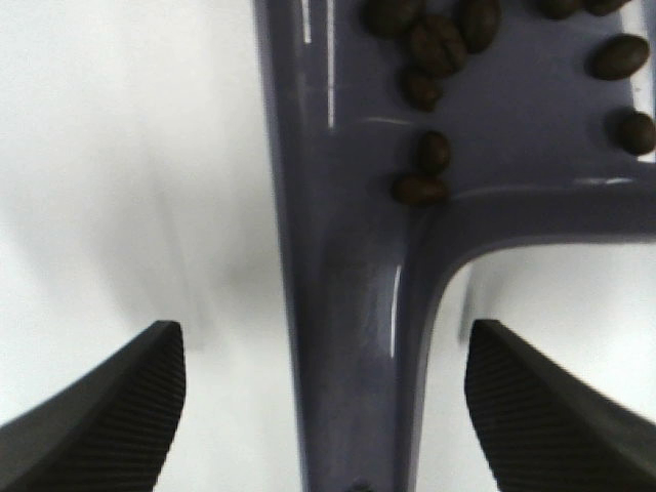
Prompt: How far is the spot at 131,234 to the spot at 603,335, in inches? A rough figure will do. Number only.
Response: 6

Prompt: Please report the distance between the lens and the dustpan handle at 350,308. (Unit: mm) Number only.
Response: 150

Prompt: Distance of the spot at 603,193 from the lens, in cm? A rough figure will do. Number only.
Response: 13

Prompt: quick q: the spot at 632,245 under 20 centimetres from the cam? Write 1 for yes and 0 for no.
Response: 1

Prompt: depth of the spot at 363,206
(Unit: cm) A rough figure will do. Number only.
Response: 13

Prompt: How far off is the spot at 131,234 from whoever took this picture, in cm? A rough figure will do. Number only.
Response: 14

